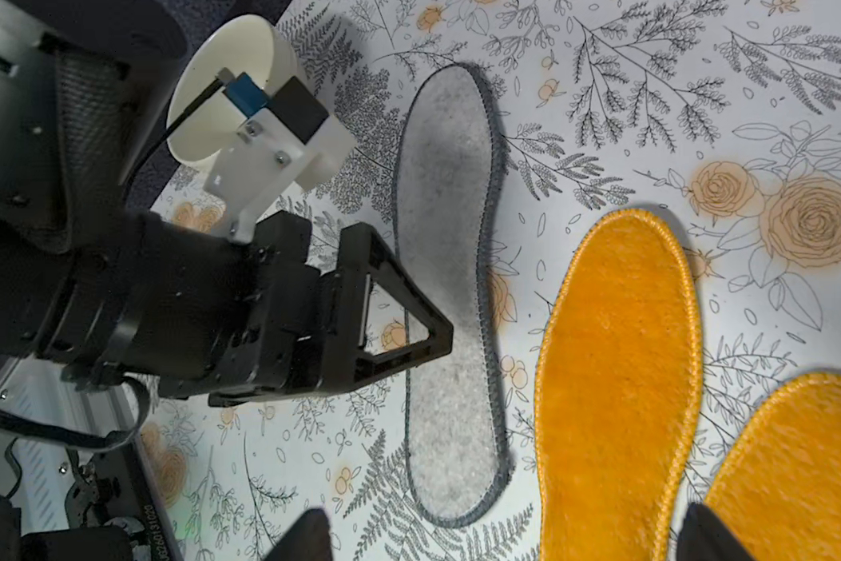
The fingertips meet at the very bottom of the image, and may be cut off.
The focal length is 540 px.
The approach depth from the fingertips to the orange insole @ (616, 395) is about 12.5 cm.
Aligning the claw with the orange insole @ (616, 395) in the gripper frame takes 5.2 cm to the right and 8.4 cm down.
